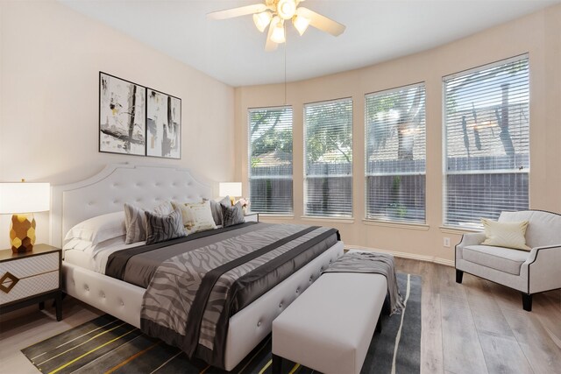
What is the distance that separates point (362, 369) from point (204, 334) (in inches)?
39.6

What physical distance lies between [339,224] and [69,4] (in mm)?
4424

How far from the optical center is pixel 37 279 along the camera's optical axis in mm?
2078

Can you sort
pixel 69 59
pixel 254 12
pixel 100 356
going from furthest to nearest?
1. pixel 69 59
2. pixel 254 12
3. pixel 100 356

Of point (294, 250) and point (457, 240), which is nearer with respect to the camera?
point (294, 250)

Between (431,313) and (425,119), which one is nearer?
(431,313)

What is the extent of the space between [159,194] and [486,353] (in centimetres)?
358

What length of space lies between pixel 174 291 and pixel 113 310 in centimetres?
75

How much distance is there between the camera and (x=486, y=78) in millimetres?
3279

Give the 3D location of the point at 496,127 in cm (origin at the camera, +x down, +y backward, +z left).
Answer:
(-74, -321, -267)

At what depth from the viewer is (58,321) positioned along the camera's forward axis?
219 cm

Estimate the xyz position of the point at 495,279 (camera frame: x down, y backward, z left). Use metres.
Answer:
(0.92, -2.57, -2.14)

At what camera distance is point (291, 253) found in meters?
2.18

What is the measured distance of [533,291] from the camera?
2287 millimetres

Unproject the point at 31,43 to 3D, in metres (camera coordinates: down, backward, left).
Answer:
(-1.32, -2.38, 2.29)

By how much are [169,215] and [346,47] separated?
309 cm

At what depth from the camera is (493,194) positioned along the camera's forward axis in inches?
129

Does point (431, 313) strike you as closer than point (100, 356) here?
No

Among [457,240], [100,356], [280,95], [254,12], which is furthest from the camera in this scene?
[280,95]

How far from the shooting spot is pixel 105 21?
2.89m

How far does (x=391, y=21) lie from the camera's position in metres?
2.93

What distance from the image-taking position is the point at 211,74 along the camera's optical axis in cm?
435

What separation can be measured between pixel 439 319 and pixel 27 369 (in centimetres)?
301
